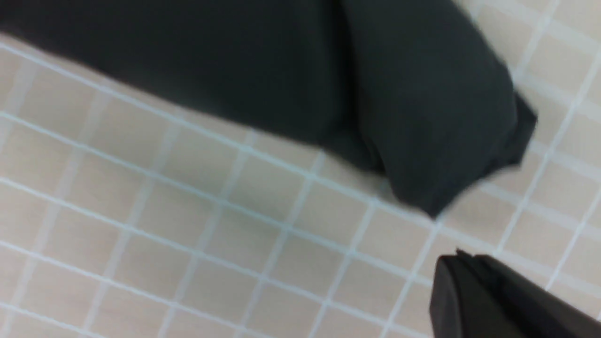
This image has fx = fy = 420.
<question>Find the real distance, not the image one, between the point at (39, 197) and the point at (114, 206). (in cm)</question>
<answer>about 4.7 cm</answer>
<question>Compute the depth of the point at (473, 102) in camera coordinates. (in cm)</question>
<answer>about 26.3 cm</answer>
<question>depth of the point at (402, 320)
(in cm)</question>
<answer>about 29.8 cm</answer>
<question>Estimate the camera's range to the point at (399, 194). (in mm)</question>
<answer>about 279 mm</answer>
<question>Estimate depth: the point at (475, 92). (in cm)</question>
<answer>about 26.3 cm</answer>
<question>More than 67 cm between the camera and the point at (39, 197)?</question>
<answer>no</answer>
